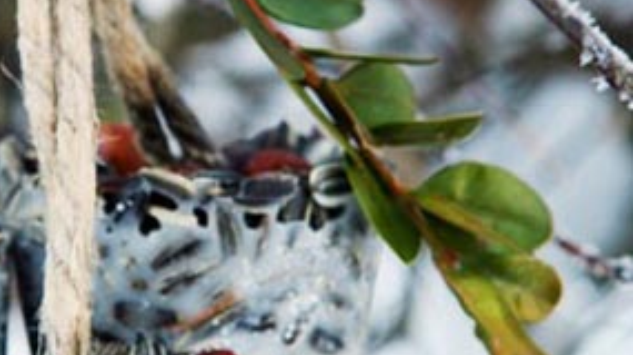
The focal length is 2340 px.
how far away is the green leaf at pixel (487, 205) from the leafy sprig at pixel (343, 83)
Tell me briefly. Close to 33 mm.
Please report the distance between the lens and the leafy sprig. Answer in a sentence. It's roughly 401 mm from the lens.
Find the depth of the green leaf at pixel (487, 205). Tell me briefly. About 390 mm from the camera.
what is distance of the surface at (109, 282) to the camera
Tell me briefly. Approximately 409 mm.
